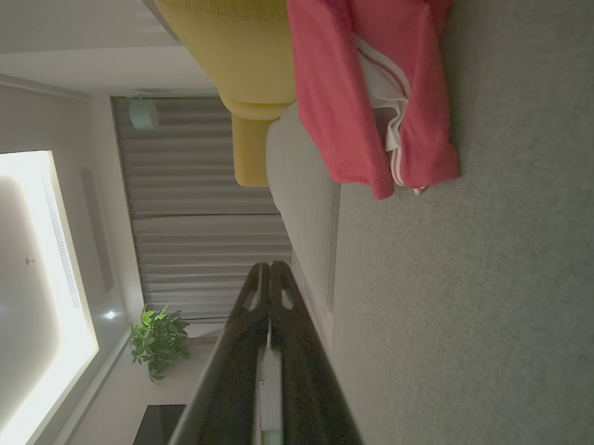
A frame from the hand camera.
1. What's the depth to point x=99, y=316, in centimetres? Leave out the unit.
335.4
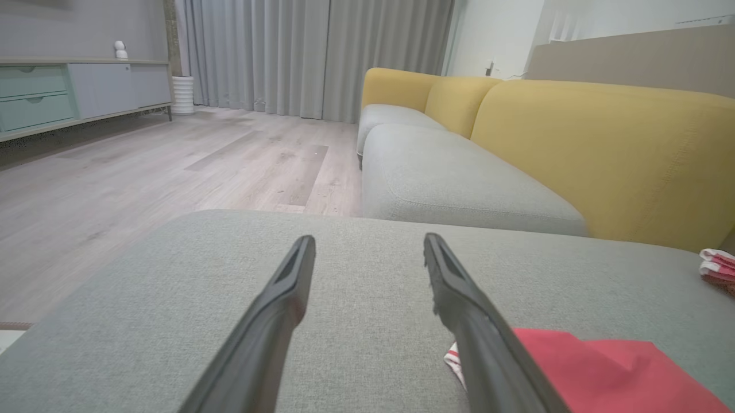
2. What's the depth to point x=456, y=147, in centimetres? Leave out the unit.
120.0
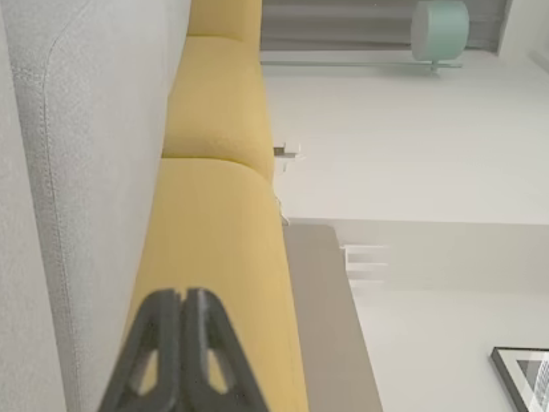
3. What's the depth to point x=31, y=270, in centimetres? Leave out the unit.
41.6
